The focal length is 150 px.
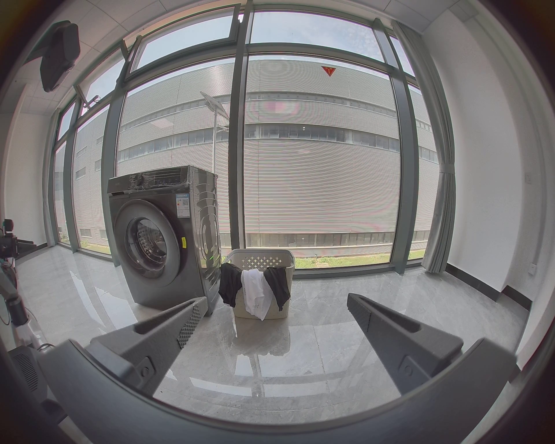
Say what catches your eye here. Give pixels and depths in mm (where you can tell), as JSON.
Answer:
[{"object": "white wall", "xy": [496, 173]}, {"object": "basket", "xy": [244, 312], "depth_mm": 751}]

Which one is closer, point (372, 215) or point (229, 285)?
point (229, 285)

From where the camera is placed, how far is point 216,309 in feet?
2.71

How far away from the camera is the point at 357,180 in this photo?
1.12 m

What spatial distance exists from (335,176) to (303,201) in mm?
329

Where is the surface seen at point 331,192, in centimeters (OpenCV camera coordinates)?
(42.7, -23.3, 114.0)

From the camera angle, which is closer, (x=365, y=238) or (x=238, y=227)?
(x=238, y=227)

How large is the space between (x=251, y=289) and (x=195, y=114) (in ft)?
4.63

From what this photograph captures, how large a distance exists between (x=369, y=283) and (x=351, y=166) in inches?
38.42

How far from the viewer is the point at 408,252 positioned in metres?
1.09

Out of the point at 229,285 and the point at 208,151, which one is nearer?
the point at 229,285

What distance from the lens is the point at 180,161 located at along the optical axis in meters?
1.09

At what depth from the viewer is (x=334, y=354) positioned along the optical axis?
533 mm

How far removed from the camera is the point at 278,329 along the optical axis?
711mm

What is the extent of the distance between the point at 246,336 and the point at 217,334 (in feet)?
0.51

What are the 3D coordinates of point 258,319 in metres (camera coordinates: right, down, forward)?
(-0.107, 0.572, 0.777)

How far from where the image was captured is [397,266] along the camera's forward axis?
46.30 inches

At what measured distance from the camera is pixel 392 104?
97.9cm
